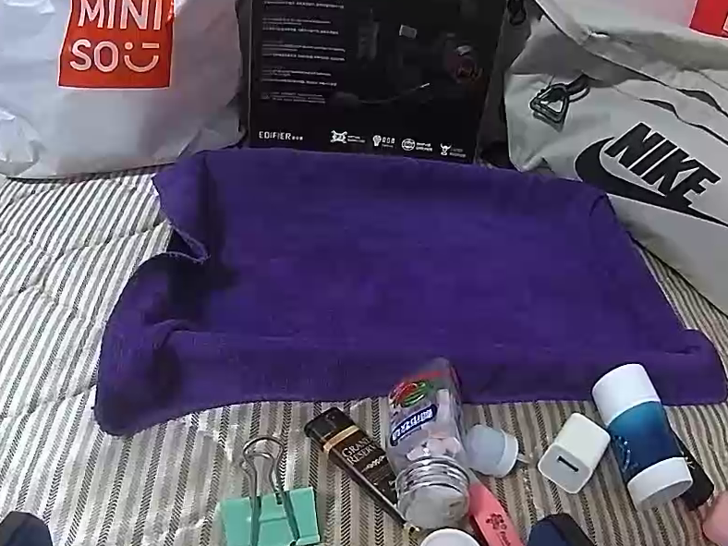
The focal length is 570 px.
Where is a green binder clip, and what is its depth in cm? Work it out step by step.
Position in the image: (265, 520)
Endpoints: (223, 500), (311, 487)
Span in the image = √((311 − 223)² + (500 − 487)²) = 89 px
True span ≈ 3.9 cm
Depth = focal length × true span ÷ span in the image = 570 × 3.9 ÷ 89 = 25.0 cm
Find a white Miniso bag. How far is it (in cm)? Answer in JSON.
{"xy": [106, 61], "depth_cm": 36.8}
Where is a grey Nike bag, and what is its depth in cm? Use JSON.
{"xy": [722, 162], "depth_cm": 32.9}
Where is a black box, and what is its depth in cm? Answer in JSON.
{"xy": [379, 7], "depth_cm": 39.6}
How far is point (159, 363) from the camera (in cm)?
27.6
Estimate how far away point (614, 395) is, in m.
0.274
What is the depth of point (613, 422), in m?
0.271
